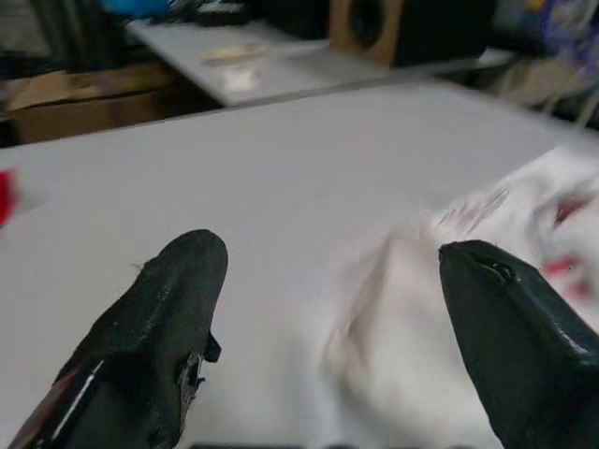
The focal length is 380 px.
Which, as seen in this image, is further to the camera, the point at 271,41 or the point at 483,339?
the point at 271,41

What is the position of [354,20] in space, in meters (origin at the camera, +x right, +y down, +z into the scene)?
(0.106, -0.416, 0.750)

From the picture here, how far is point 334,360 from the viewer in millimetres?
209

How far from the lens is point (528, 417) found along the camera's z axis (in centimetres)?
6.5

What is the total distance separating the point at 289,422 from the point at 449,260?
0.437ft

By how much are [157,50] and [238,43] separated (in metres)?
0.172

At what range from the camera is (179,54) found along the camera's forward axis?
2.483ft

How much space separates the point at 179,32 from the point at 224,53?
26.2 centimetres

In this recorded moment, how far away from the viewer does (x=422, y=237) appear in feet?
0.636

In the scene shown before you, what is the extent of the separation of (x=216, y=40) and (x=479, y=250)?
90.6 cm

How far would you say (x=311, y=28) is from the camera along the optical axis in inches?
33.54

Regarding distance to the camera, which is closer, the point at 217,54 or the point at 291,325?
the point at 291,325

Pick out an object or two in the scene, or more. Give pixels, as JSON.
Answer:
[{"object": "shirt", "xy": [412, 327]}]

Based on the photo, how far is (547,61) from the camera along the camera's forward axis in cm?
91.6

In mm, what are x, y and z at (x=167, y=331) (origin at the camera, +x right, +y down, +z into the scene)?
(-23, 18, 63)

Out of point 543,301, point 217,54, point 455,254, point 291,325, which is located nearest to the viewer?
point 543,301

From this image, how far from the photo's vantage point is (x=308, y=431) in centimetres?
18.2

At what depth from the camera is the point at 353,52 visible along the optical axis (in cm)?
77.9
